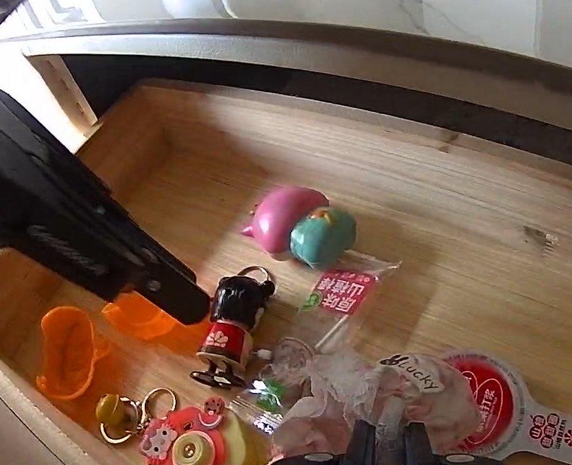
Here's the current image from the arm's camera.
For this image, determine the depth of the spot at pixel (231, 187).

Its depth is about 378 mm.

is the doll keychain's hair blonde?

no, its hair is black

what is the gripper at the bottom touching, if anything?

looks like a crumpled, pinkish plastic wrapper

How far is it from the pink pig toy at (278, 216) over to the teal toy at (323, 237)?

Looks like 34 mm.

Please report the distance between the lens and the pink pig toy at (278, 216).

317 mm or so.

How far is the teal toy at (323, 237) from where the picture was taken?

Roughly 301 mm.

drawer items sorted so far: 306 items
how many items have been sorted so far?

306 items

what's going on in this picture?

black robot parts are reaching into an open wooden drawer that has small toys, keychains and plastic packaging in it.

